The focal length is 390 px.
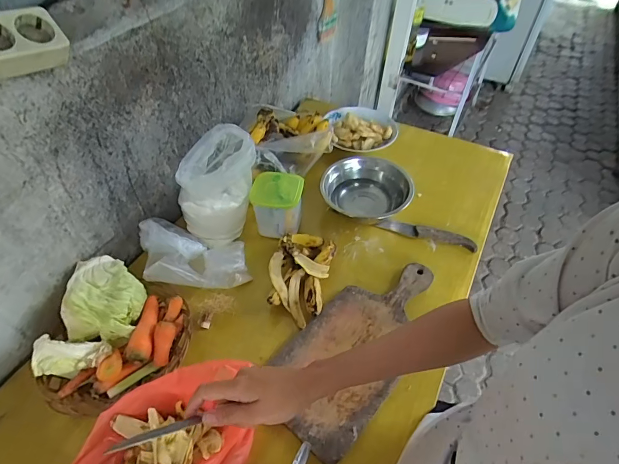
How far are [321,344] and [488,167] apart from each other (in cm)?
62.9

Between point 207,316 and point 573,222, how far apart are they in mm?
1913

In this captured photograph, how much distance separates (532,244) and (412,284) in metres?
1.37

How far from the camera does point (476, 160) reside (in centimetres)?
96.0

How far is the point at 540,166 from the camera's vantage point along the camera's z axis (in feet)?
7.13

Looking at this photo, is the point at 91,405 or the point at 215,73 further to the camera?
the point at 215,73

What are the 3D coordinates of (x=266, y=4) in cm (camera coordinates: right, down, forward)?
(-9.4, -50.2, 86.6)

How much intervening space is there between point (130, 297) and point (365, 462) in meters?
0.43

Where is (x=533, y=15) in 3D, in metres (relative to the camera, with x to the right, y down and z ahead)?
(1.346, -1.304, 2.321)

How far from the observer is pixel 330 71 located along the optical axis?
127.9 cm

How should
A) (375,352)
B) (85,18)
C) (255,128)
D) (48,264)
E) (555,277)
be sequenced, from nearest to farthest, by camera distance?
1. (555,277)
2. (375,352)
3. (85,18)
4. (48,264)
5. (255,128)

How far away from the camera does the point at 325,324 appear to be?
2.145 ft

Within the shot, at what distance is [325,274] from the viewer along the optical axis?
0.71m

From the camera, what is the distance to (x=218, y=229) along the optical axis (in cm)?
77.1

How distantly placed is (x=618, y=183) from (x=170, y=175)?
233.1 cm

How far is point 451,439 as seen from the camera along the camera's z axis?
38.3 centimetres

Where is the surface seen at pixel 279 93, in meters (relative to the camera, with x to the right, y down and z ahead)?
(-0.081, -0.374, 1.060)

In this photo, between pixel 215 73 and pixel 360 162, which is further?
pixel 360 162

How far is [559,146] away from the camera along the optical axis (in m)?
2.31

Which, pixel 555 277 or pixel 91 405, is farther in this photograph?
pixel 91 405

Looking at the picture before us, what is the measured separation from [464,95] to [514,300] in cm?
202.5

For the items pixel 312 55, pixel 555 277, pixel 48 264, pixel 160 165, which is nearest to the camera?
pixel 555 277

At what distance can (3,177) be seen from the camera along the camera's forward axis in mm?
512
